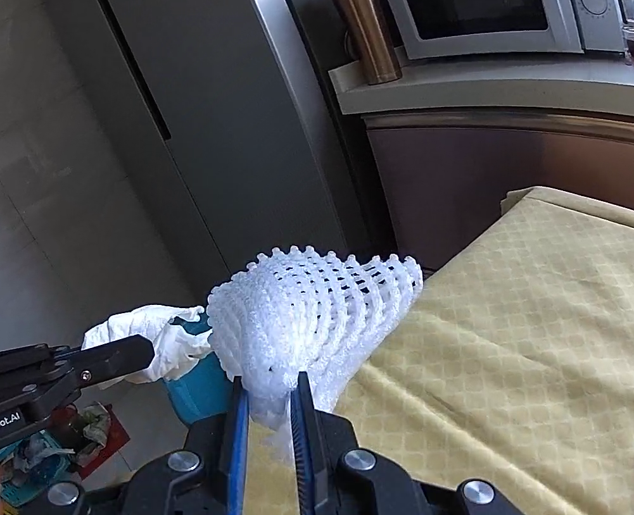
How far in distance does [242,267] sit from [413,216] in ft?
1.831

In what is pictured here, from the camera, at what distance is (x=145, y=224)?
1376mm

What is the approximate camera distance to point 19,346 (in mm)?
1058

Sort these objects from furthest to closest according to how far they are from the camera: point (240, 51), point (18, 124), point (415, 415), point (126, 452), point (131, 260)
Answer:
point (131, 260)
point (126, 452)
point (18, 124)
point (240, 51)
point (415, 415)

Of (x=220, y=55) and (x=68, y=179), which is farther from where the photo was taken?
(x=68, y=179)

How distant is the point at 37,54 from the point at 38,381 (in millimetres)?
1401

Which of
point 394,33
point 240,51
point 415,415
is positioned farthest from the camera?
point 394,33

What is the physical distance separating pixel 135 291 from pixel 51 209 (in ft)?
1.521

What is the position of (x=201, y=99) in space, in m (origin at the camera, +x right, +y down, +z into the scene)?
(-0.233, -0.340, 0.751)

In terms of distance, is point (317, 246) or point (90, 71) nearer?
point (317, 246)

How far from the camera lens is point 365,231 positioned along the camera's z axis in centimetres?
77.7

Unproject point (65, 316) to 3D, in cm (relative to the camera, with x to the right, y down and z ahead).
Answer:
(-90.9, 20.0, 119.0)

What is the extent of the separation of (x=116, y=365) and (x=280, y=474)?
0.105 metres

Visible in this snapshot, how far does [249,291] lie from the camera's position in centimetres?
15.4

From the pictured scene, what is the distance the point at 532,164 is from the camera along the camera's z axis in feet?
1.603

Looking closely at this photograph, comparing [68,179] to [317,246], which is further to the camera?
[68,179]

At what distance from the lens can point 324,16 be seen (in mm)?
622

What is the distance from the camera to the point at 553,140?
446 millimetres

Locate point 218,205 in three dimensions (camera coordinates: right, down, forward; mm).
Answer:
(-248, -136, 969)

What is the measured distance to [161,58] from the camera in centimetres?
74.4

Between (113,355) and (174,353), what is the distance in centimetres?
3.7

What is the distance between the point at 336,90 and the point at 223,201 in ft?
1.429

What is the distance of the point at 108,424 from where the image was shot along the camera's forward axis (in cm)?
120.2
